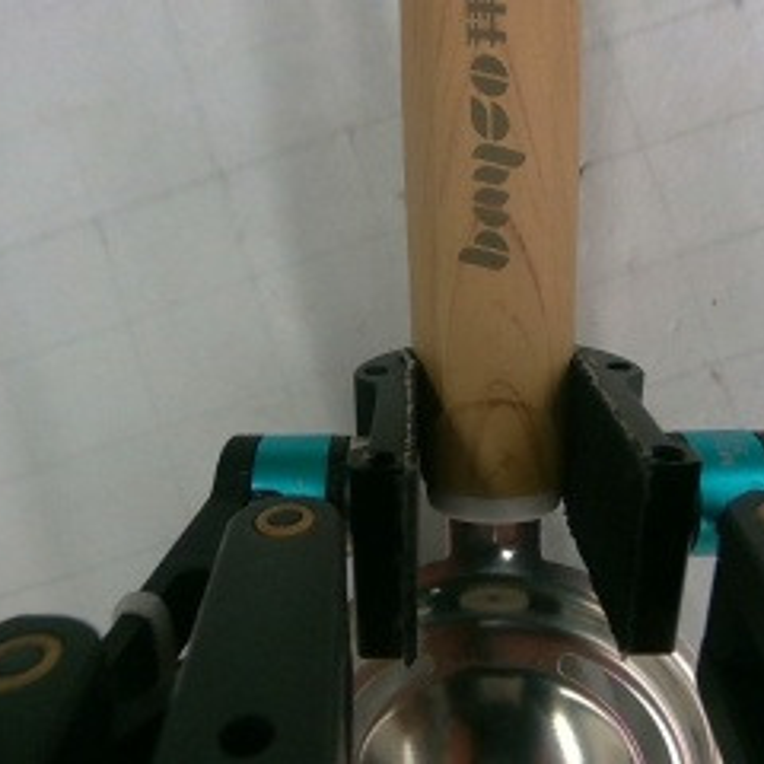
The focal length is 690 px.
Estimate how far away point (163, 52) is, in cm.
12.1
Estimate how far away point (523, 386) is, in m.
0.083
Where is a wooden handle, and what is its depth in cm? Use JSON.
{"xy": [488, 49], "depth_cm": 7.7}
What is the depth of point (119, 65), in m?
0.121
